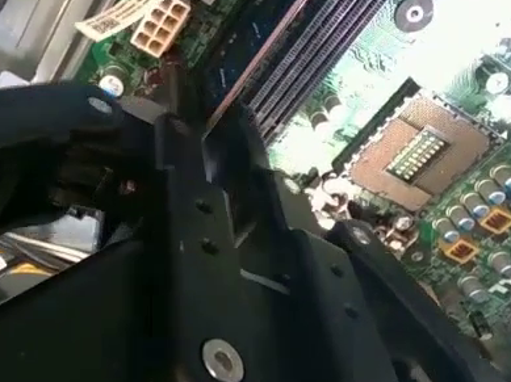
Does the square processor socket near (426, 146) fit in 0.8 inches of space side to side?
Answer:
No
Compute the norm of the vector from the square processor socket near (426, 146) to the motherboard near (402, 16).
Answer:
2.0 inches
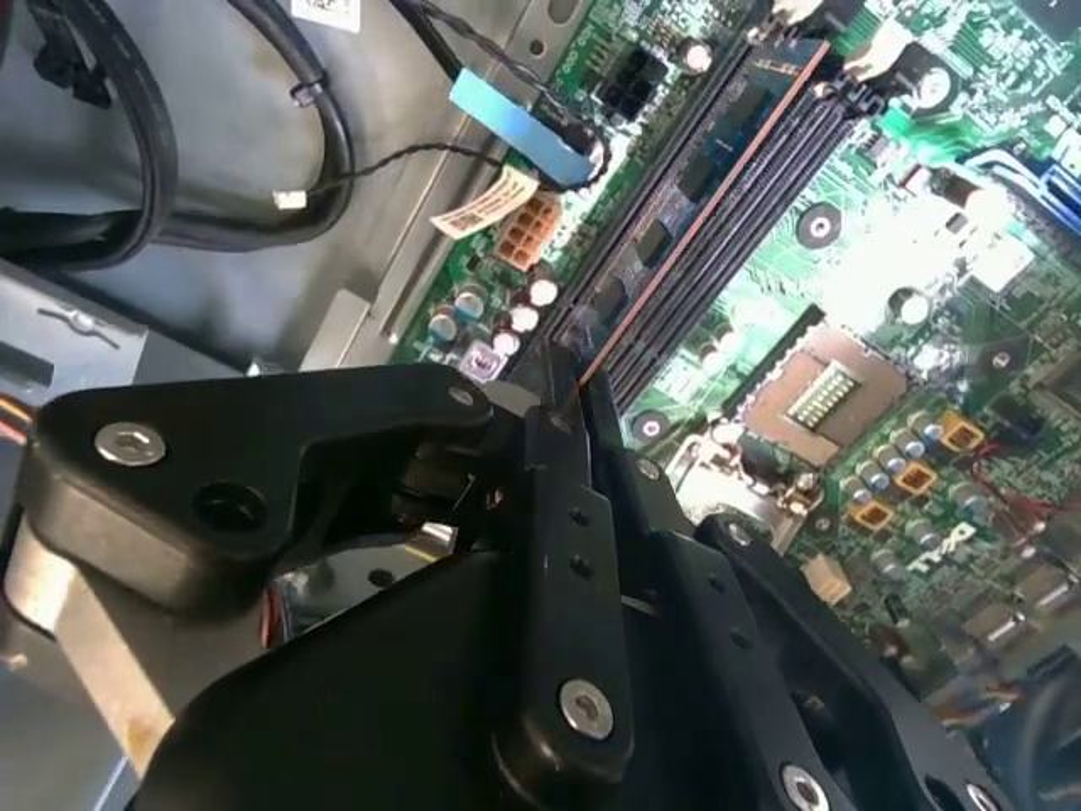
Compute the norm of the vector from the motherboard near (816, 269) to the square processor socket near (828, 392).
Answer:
1.6 inches
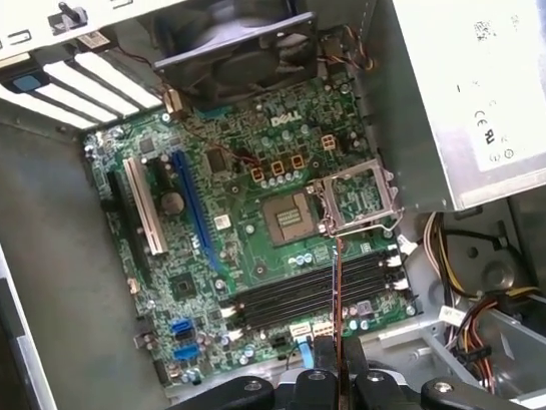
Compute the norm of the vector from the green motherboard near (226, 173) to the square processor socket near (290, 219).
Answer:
2.7 inches
